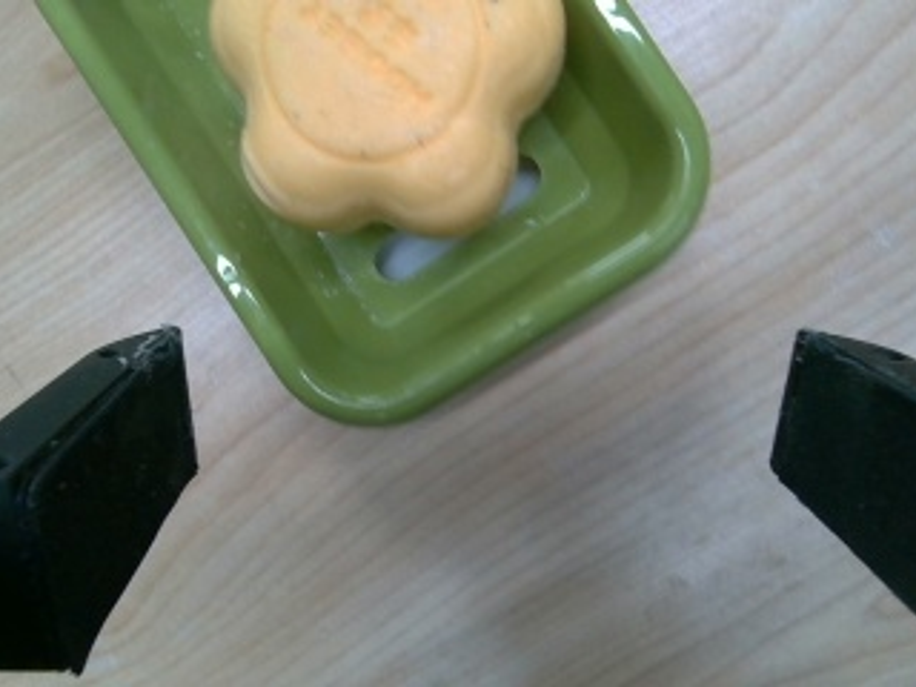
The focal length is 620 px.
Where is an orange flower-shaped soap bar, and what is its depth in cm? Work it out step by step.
Location: (393, 87)
Edge pixels: (247, 117), (528, 117)
Size in the image = 528 − 247 = 281 px
Actual size ≈ 4.8 cm
Distance from the camera = focal length × actual size / size in the image = 620 × 4.8 / 281 = 10.6 cm
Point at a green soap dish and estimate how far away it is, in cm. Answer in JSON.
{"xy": [379, 342], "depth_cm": 14.2}
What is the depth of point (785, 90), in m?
0.137
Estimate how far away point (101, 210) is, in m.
0.164
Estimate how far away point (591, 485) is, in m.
0.154
